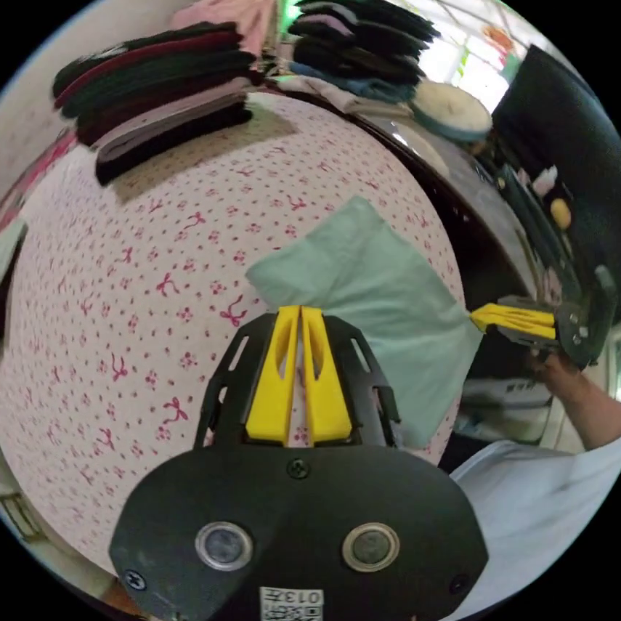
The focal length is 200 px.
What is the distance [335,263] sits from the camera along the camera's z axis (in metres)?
0.23

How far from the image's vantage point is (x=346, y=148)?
0.37m

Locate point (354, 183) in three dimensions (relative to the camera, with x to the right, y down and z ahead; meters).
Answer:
(0.083, -0.233, 0.331)

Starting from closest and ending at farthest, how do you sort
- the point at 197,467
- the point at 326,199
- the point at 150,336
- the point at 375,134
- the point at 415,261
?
the point at 197,467
the point at 150,336
the point at 415,261
the point at 326,199
the point at 375,134

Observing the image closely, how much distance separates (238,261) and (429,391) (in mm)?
293

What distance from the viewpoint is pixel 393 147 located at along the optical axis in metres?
0.41

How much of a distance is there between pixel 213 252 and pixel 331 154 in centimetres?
32.0

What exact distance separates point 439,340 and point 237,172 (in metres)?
0.41

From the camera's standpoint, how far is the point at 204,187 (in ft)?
0.90

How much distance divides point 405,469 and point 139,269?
1.082 feet

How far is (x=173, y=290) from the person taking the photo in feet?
0.72

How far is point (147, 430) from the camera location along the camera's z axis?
0.539 ft

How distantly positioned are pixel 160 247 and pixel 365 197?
33.9 cm

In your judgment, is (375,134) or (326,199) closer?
(326,199)

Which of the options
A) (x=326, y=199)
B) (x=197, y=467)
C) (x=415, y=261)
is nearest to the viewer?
(x=197, y=467)

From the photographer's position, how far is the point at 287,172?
0.31 m

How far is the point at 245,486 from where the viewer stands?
0.04 metres

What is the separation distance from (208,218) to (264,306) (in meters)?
0.16

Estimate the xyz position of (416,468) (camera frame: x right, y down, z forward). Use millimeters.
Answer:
(31, 45, 44)

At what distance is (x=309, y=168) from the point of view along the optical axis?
324 millimetres

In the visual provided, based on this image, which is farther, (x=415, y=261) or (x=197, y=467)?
(x=415, y=261)

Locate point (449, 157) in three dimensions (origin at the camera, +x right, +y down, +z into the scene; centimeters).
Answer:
(44.3, -47.7, 44.4)

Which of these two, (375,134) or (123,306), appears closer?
(123,306)
